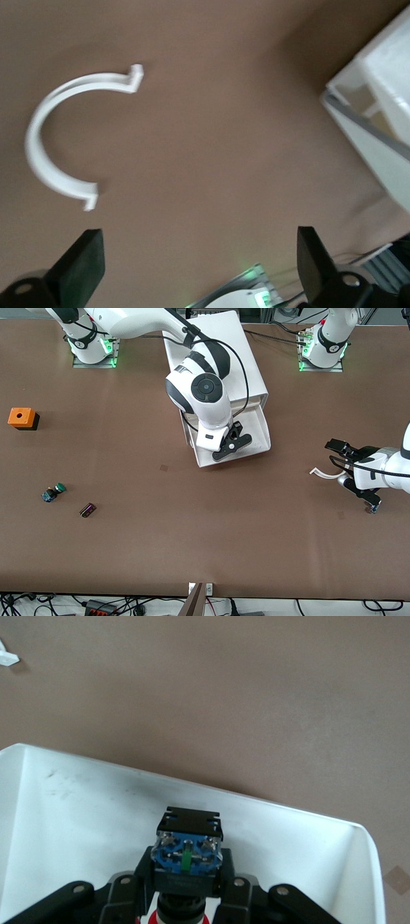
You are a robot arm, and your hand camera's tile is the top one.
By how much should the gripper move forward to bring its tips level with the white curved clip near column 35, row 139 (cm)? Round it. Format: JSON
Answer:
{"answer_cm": 20}
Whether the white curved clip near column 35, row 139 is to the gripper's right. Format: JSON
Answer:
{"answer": false}
